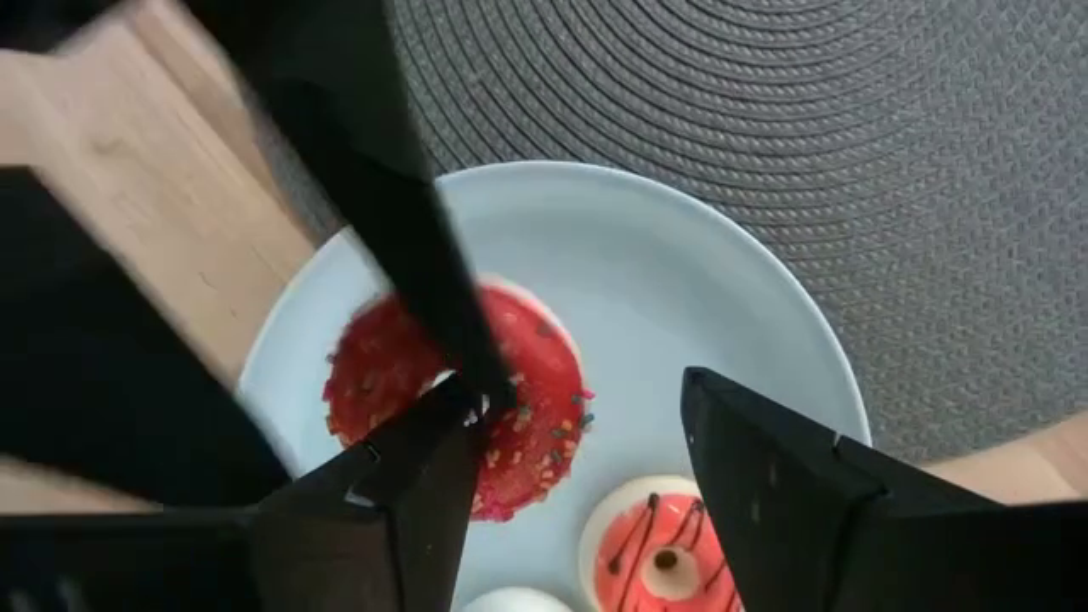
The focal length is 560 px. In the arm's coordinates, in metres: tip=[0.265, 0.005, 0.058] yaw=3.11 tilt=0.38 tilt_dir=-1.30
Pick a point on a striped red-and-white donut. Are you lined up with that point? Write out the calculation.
Striped red-and-white donut: at (662, 544)
Spot straight below the gripper: (593, 401)
Error right in the picture: about 0.018 m
Error up in the picture: about -0.047 m
Picture right, in the arm's axes = (cos(yaw), sin(yaw)) = (cos(3.11), sin(3.11)) = (-1.000, 0.032)
Picture up, in the arm's axes = (-sin(yaw), cos(yaw)) = (-0.032, -1.000)
Move = error right * picture right + error up * picture up = 0.018 * (-1.000, 0.032) + (-0.047) * (-0.032, -1.000) = (-0.016, 0.048) m
New position = tip + move = (0.265, 0.005) + (-0.016, 0.048) = (0.249, 0.053) m
Length of the move = sqrt((-0.016)^2 + 0.048^2) = 0.051 m
Lined up (within 0.02 m)? 0.051 >= 0.02, so no
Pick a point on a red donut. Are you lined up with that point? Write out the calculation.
Red donut: at (543, 383)
Spot straight below the gripper: (593, 401)
Error right in the picture: about -0.009 m
Error up in the picture: about 0.005 m
Picture right, in the arm's axes = (cos(yaw), sin(yaw)) = (cos(3.11), sin(3.11)) = (-1.000, 0.032)
Picture up, in the arm's axes = (-sin(yaw), cos(yaw)) = (-0.032, -1.000)
Move = error right * picture right + error up * picture up = -0.009 * (-1.000, 0.032) + 0.005 * (-0.032, -1.000) = (0.009, -0.005) m
New position = tip + move = (0.265, 0.005) + (0.009, -0.005) = (0.274, 0.000) m
Length of the move = sqrt(0.009^2 + (-0.005)^2) = 0.010 m
Lined up (within 0.02 m)? 0.010 < 0.02, so yes
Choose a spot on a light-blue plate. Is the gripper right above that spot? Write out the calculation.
Light-blue plate: at (682, 271)
Spot straight below the gripper: (593, 401)
Error right in the picture: about 0.025 m
Error up in the picture: about 0.030 m
Picture right, in the arm's axes = (cos(yaw), sin(yaw)) = (cos(3.11), sin(3.11)) = (-1.000, 0.032)
Picture up, in the arm's axes = (-sin(yaw), cos(yaw)) = (-0.032, -1.000)
Move = error right * picture right + error up * picture up = 0.025 * (-1.000, 0.032) + 0.030 * (-0.032, -1.000) = (-0.026, -0.029) m
New position = tip + move = (0.265, 0.005) + (-0.026, -0.029) = (0.239, -0.024) m
Length of the move = sqrt((-0.026)^2 + (-0.029)^2) = 0.039 m
Lined up (within 0.02 m)? 0.039 >= 0.02, so no
